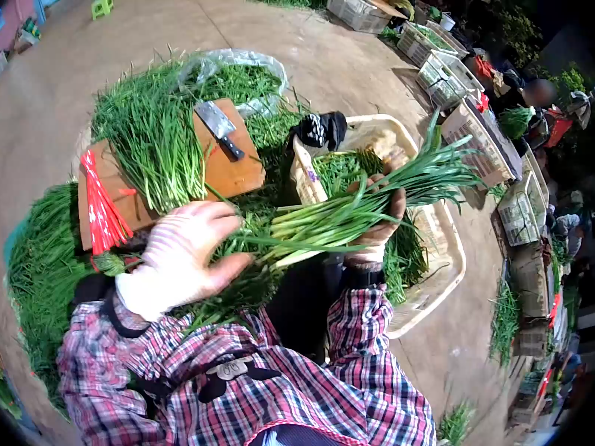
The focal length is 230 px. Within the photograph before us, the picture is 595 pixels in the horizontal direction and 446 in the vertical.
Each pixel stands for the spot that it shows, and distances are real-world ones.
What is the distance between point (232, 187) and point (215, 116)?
25.0 centimetres

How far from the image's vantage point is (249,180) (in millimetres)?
611

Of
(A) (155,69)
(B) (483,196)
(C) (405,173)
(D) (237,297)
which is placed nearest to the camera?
(C) (405,173)

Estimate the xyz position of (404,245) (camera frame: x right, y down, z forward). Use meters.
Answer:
(0.418, 0.091, 0.821)

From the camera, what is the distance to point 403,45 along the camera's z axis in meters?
1.605

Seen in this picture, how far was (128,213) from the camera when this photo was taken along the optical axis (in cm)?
49.1

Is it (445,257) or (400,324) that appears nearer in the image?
(400,324)

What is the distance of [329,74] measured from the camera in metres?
1.245

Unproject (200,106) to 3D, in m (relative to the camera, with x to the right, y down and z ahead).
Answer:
(-0.320, -0.383, 0.635)

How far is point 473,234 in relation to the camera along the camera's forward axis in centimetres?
119.9

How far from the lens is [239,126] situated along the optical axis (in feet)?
2.099

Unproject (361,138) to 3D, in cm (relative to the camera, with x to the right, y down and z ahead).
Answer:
(24.9, -32.4, 81.5)

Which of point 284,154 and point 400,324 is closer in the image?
point 400,324

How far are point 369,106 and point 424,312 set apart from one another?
3.848 ft

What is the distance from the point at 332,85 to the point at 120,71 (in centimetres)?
138.8

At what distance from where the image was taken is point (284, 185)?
2.835 ft

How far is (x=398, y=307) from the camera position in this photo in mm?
668

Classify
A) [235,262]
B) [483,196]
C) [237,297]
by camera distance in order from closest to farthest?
[235,262], [237,297], [483,196]

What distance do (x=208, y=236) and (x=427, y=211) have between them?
2.687 feet

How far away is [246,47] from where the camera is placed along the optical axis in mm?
1163

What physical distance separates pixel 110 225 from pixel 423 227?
1.062 meters

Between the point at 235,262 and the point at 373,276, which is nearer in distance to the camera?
the point at 235,262

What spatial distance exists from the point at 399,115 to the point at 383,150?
65.5 cm
